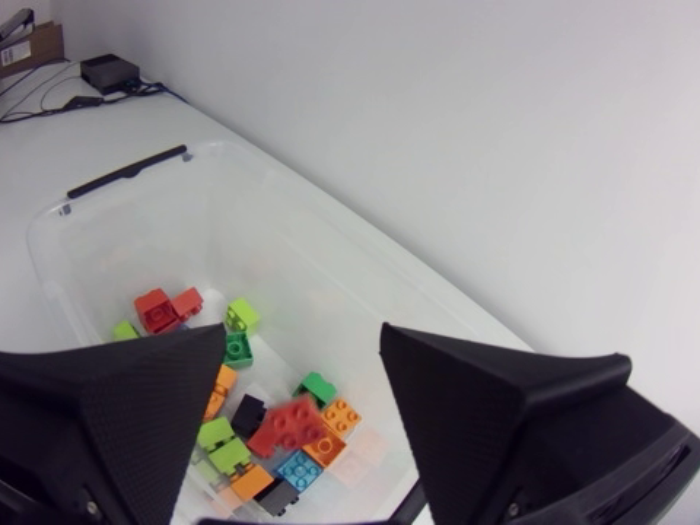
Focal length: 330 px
Find the depth of the spot at pixel [461, 282].
[A] 108.9 centimetres
[B] 49.7 centimetres
-> [B] 49.7 centimetres
From this vantage point, how far off is the spot at pixel [220, 16]?
[A] 175.4 centimetres
[B] 47.3 centimetres
[C] 91.1 centimetres
-> [B] 47.3 centimetres
What is the range offset of the spot at pixel [500, 86] behind the spot at pixel [333, 283]?
[A] 3.7 centimetres
[B] 1.8 centimetres
[C] 14.8 centimetres
[D] 7.4 centimetres
-> [D] 7.4 centimetres
How far away from the viewer does the spot at pixel [57, 75] sit?
[A] 63.6 centimetres
[B] 96.0 centimetres
-> [A] 63.6 centimetres
